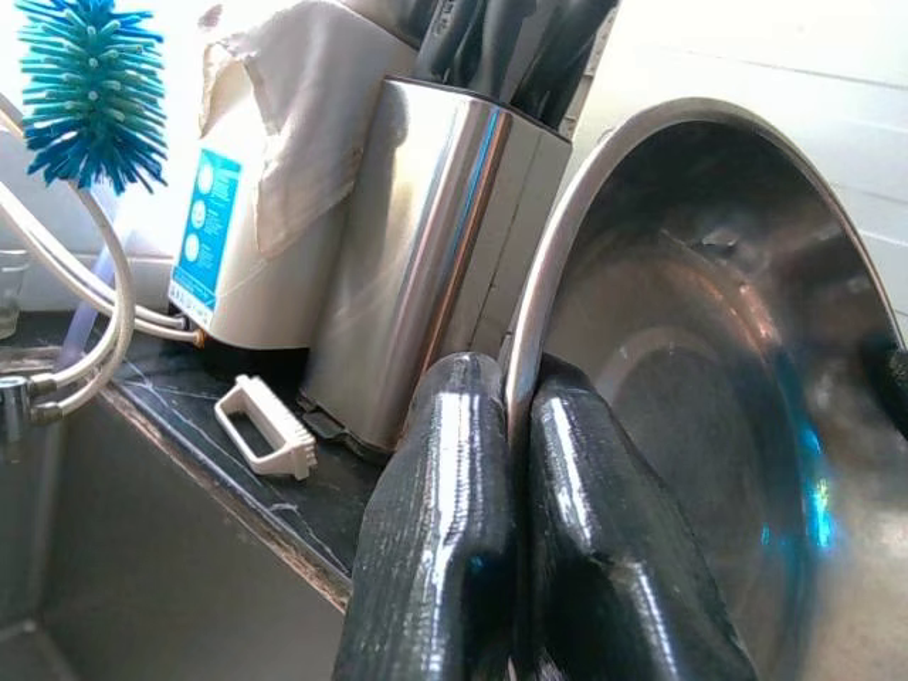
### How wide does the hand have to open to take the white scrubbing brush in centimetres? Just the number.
3.5

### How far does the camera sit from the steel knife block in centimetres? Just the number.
34.4

